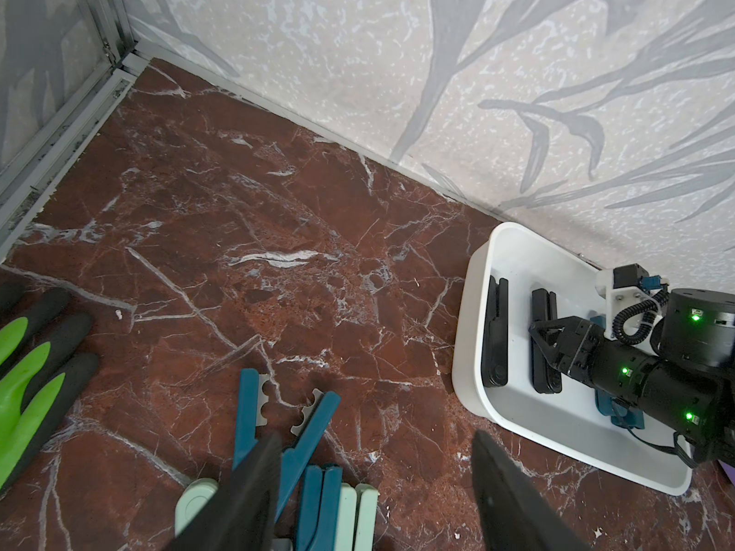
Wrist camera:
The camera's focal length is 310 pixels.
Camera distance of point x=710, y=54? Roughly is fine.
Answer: around 30 cm
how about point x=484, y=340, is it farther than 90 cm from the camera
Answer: no
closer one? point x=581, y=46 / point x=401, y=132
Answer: point x=581, y=46
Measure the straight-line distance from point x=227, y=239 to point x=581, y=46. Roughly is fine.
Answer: around 43 cm
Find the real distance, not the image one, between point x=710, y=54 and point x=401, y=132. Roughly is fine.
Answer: around 33 cm
